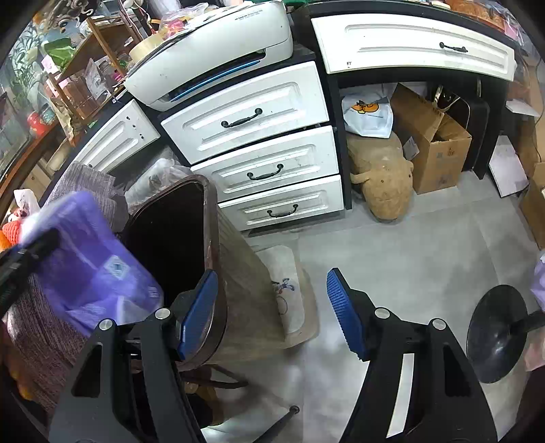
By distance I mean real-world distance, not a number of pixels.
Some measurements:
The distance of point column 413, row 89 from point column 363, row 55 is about 0.578 m.
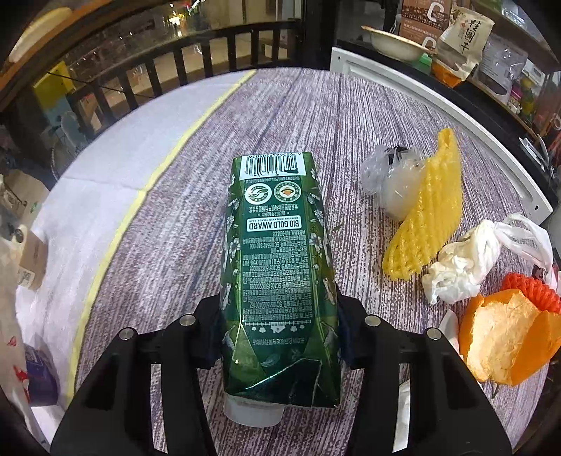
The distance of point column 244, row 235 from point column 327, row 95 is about 0.283 m.
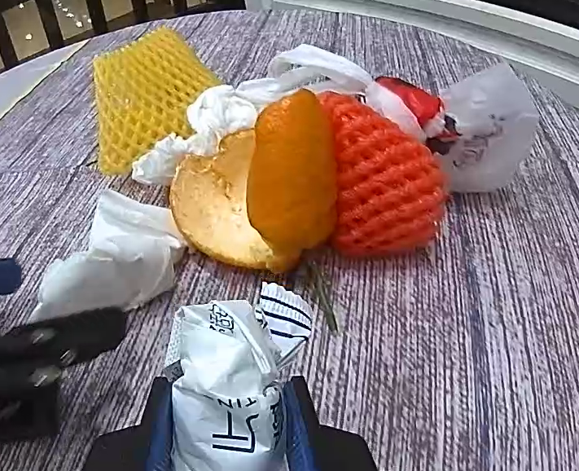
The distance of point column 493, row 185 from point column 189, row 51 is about 0.202 m.
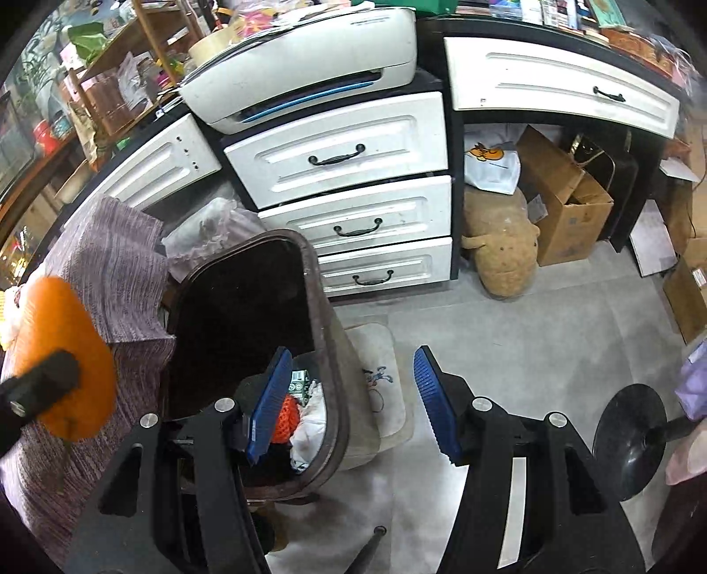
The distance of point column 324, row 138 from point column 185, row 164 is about 0.302 m.
